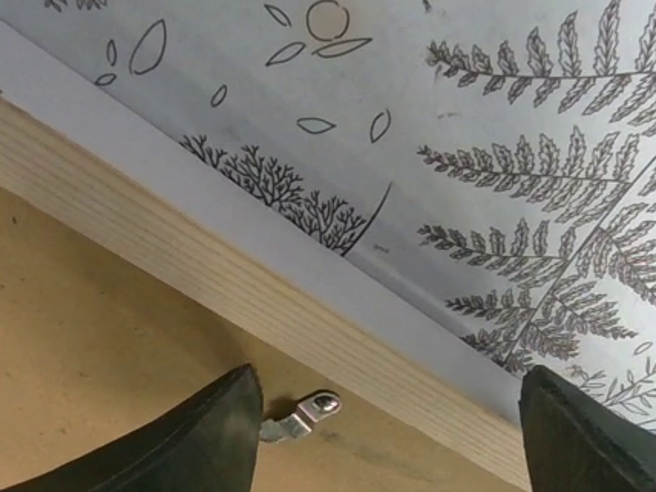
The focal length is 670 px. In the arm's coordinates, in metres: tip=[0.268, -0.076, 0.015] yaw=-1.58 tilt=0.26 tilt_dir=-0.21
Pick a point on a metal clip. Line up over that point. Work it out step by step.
Metal clip: at (321, 405)
Going straight down, the gripper lands at: (389, 380)
Offset right in the image ≈ -0.016 m
Offset up in the image ≈ -0.009 m
Image right, in the arm's axes = (cos(yaw), sin(yaw)) = (cos(-1.58), sin(-1.58)) = (-0.009, -1.000)
Image up, in the arm's axes = (-sin(yaw), cos(yaw)) = (1.000, -0.009)
Move = offset right * image right + offset up * image up = -0.016 * (-0.009, -1.000) + (-0.009) * (1.000, -0.009) = (-0.009, 0.016) m
Target = tip + move = (0.268, -0.076) + (-0.009, 0.016) = (0.259, -0.060) m
Distance to move = sqrt((-0.009)^2 + 0.016^2) = 0.018 m
Lined up to begin with (within 0.02 m)? 0.018 < 0.02, so yes
